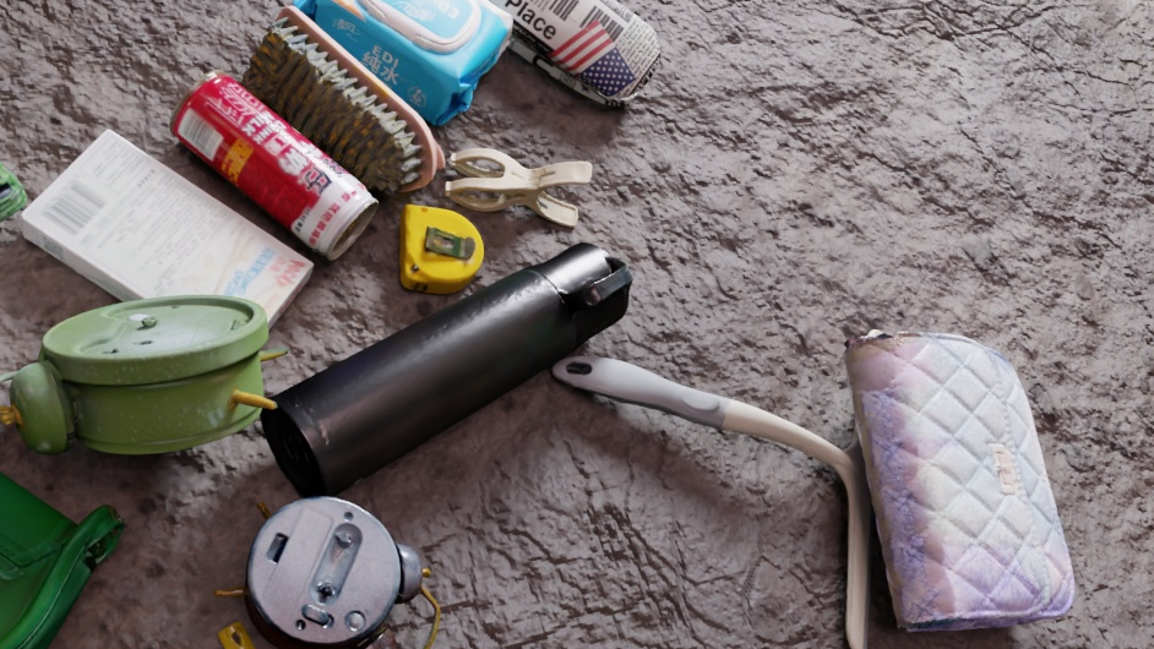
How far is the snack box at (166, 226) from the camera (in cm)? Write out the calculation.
Edges: (58, 176), (278, 319)
Real size parallel to the image plane ≈ 16.1 cm
Apparent size = sqrt((278 - 58)^2 + (319 - 176)^2) = 262 px
Focal length ≈ 1120 px
Depth = focal length * real size / apparent size = 1120 * 16.1 / 262 = 68.8 cm
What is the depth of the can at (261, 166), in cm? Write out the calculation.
Edges: (188, 94), (361, 234)
Real size parallel to the image plane ≈ 14.2 cm
Apparent size = sqrt((361 - 188)^2 + (234 - 94)^2) = 223 px
Depth = focal length * real size / apparent size = 1120 * 14.2 / 223 = 71.3 cm
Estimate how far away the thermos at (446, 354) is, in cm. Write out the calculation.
Edges: (274, 460), (630, 274)
Real size parallel to the image plane ≈ 24.3 cm
Apparent size = sqrt((630 - 274)^2 + (460 - 274)^2) = 402 px
Depth = focal length * real size / apparent size = 1120 * 24.3 / 402 = 67.7 cm
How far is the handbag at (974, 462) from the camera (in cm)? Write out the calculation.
Edges: (926, 332), (987, 627)
Real size parallel to the image plane ≈ 20.0 cm
Apparent size = sqrt((987 - 926)^2 + (627 - 332)^2) = 301 px
Depth = focal length * real size / apparent size = 1120 * 20.0 / 301 = 74.4 cm
